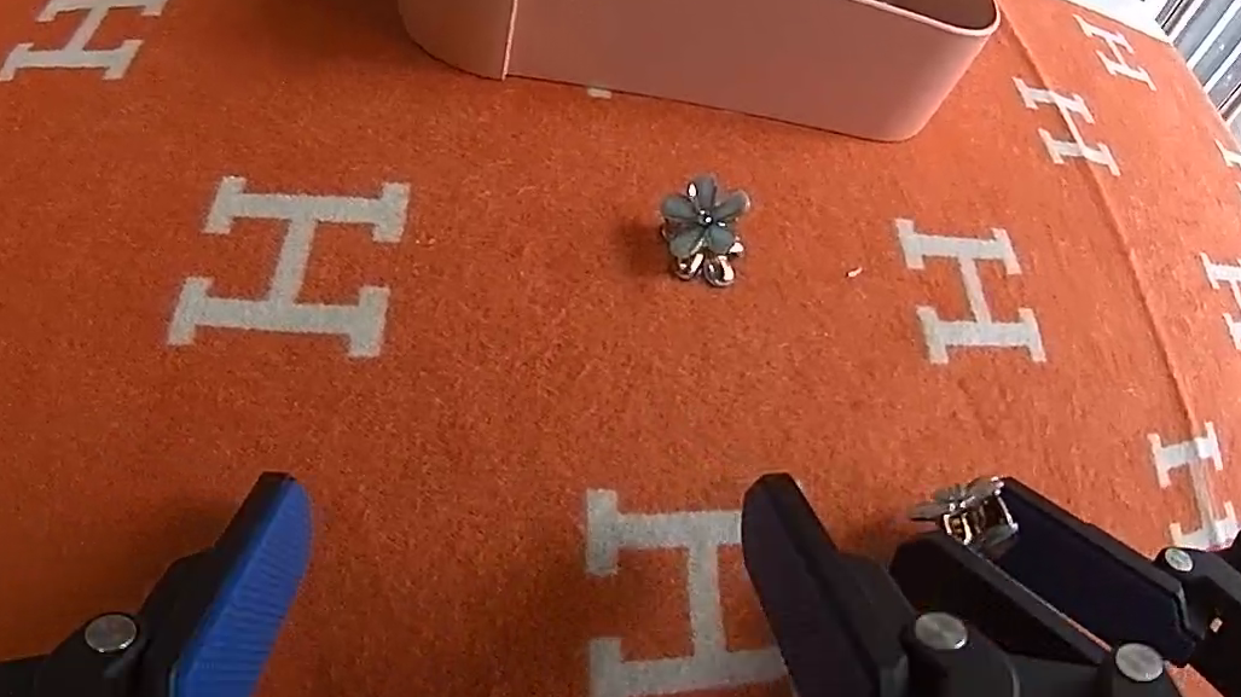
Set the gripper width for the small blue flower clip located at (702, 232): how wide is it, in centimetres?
About 1.9 centimetres across.

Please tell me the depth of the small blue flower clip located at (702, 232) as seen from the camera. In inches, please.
It's roughly 6.4 inches from the lens.

